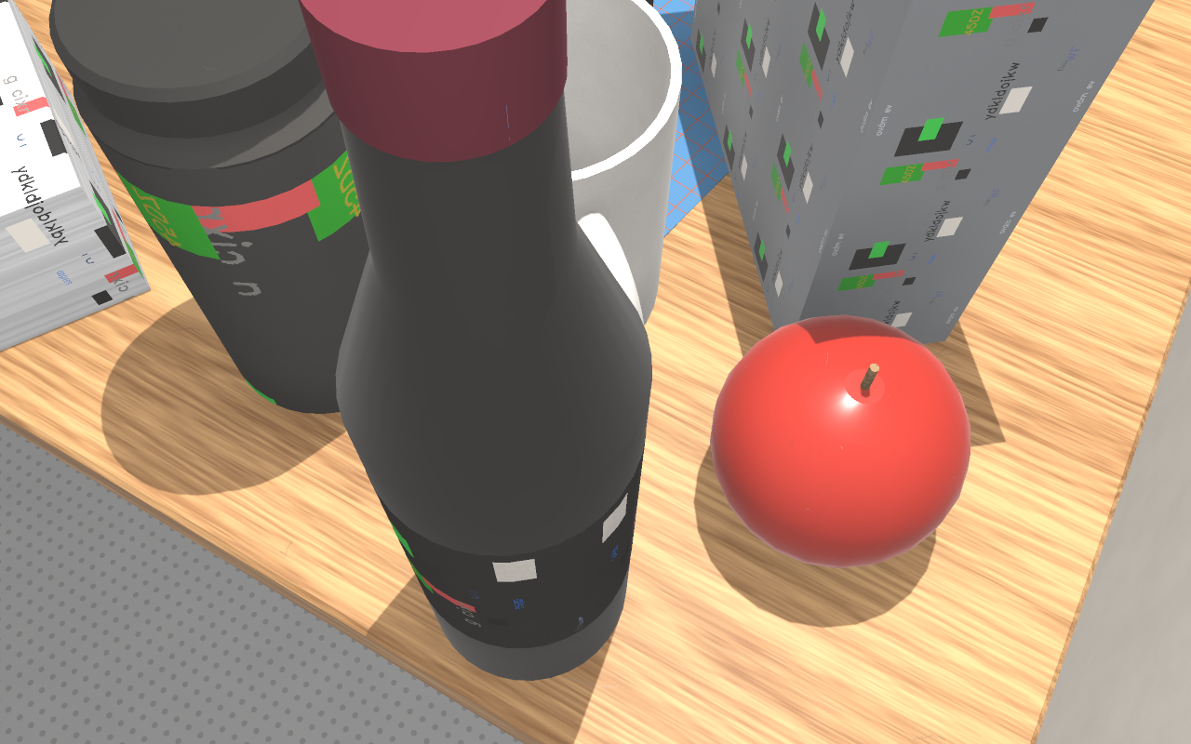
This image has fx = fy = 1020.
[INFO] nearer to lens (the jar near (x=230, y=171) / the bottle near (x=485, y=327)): bottle
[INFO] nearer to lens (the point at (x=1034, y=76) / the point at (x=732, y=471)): point at (x=1034, y=76)
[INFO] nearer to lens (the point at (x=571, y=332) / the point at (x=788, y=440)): point at (x=571, y=332)
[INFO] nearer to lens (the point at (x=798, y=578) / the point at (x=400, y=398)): point at (x=400, y=398)
